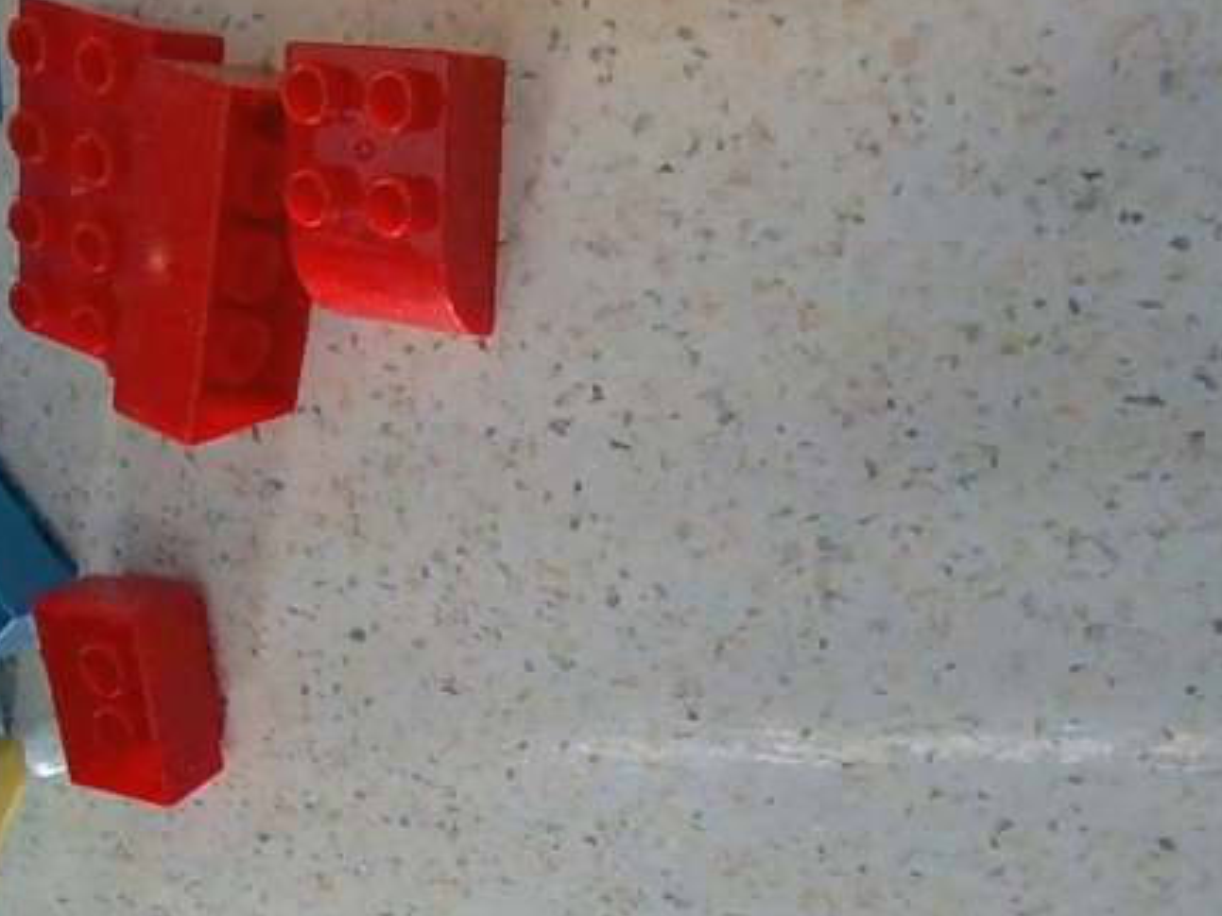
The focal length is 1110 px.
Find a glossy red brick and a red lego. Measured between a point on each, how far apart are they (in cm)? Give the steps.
Glossy red brick: pixel (75, 55), depth ≈ 19.4 cm
Red lego: pixel (389, 126), depth ≈ 17.4 cm
Offset across the image ≈ 6.3 cm
Depth offset = 19.4 - 17.4 = 2.0 cm
Distance = sqrt(offset across the image^2 + depth offset^2) = sqrt(6.3^2 + 2.0^2) = 6.6 cm
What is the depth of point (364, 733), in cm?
25.3
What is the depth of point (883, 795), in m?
0.205
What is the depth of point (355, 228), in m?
0.187
